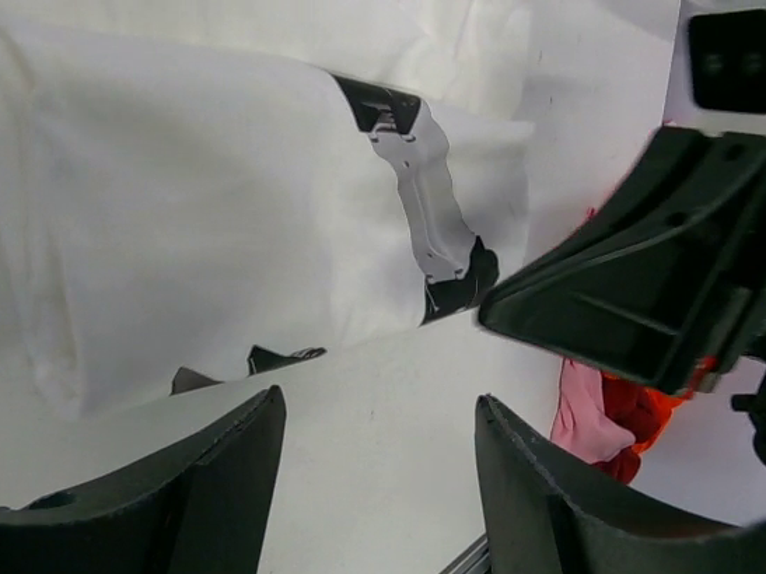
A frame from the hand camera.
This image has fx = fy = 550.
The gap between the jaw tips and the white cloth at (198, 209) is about 9.6 centimeters.
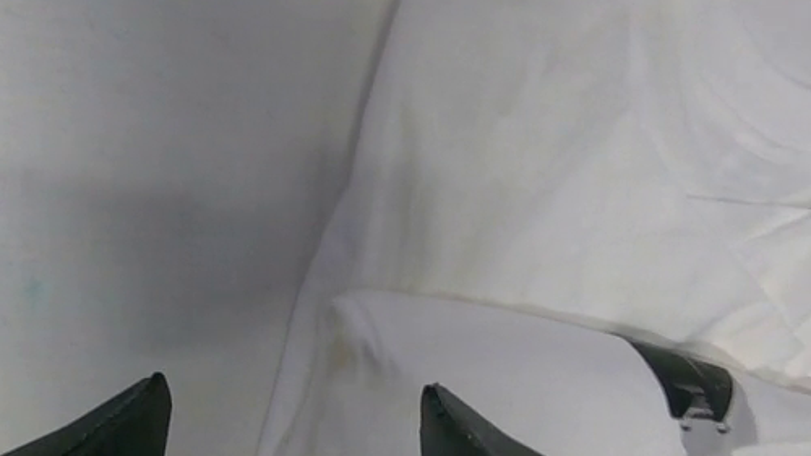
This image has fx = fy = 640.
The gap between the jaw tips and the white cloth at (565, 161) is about 12.4 centimeters.
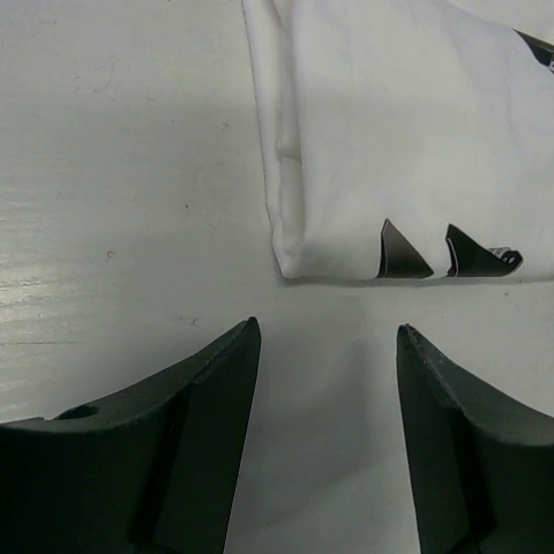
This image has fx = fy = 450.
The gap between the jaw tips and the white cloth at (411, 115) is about 8.7 centimeters.
